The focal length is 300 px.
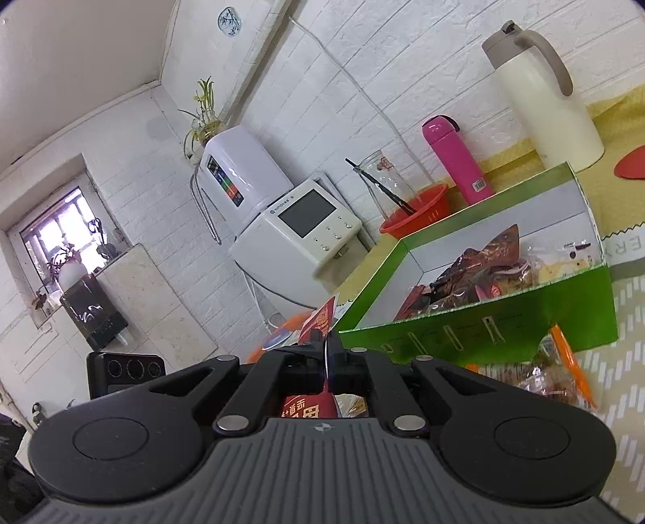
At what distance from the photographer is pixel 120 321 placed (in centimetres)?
88.3

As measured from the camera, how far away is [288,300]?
3.367 feet

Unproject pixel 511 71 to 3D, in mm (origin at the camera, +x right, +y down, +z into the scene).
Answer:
(296, -300, 334)

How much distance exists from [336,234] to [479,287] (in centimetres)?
61.7

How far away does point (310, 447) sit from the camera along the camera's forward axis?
4.9 centimetres

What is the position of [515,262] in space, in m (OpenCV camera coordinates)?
(0.173, 0.001, 0.232)

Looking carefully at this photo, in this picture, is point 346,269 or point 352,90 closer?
point 352,90

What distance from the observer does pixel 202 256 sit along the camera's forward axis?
1.149 meters

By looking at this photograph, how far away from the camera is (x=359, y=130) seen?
0.731 m

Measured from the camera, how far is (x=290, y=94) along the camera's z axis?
788 millimetres

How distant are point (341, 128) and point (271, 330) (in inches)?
32.01

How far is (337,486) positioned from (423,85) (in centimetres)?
69.1

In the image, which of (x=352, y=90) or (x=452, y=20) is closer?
(x=452, y=20)

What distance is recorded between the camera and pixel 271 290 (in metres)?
1.070

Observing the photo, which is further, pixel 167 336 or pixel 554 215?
pixel 167 336

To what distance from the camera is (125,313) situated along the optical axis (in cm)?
93.1

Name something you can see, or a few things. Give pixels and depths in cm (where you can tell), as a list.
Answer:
- bag (319, 323)
- green box (484, 323): 18.9 cm
- white dispenser (290, 226): 81.6 cm

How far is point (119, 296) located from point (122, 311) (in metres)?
0.056
